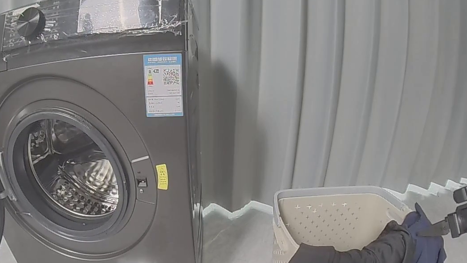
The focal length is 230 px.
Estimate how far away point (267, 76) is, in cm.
97.9
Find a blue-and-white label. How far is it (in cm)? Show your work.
Pixel: (162, 70)
Edges: (162, 53), (164, 116)
Span in pixels = sqrt((164 - 162)**2 + (116 - 53)**2) = 63 px
Physical span ~ 11.1 cm
Distance = focal length * physical span / span in pixels = 230 * 11.1 / 63 = 40.5 cm
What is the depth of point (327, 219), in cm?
69.3
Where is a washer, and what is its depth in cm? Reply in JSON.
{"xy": [76, 98], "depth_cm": 39.8}
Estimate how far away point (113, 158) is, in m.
0.44
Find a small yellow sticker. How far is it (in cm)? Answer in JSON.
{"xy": [162, 167], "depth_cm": 44.6}
